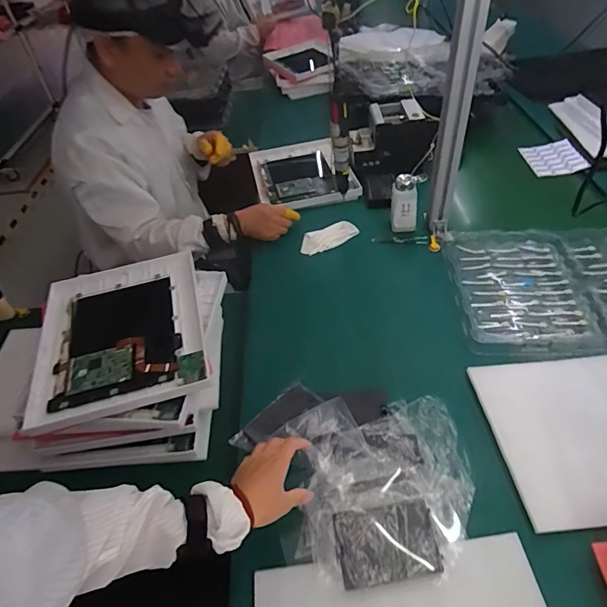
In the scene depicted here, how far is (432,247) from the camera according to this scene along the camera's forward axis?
36.39 inches

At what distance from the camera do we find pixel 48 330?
72.1 centimetres

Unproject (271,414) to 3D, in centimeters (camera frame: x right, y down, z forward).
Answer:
(-5.0, 17.5, 69.2)

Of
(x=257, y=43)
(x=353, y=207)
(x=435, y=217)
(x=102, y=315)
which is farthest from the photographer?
(x=257, y=43)

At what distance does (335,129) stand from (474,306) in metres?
0.456

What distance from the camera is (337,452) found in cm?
62.2

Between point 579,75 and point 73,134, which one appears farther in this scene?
point 579,75

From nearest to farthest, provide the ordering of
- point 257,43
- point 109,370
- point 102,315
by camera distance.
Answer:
point 109,370, point 102,315, point 257,43

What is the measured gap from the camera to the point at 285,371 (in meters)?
0.799

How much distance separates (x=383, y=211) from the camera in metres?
1.038

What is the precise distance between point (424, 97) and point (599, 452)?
101.9 cm

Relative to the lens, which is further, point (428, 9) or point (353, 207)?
point (428, 9)

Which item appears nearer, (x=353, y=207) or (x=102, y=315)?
(x=102, y=315)

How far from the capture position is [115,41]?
0.851 metres

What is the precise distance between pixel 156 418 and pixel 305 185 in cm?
71.4

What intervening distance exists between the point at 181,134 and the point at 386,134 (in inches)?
22.38

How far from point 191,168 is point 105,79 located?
14.01 inches

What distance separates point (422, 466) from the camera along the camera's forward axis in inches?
23.27

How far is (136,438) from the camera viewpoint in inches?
26.38

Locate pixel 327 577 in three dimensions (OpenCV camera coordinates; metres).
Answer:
(0.029, 0.332, 0.534)

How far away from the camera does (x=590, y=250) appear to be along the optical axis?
875 mm

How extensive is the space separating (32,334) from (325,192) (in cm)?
71.3

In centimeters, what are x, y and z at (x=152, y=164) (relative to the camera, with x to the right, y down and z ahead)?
(-34.7, -32.0, 101.3)
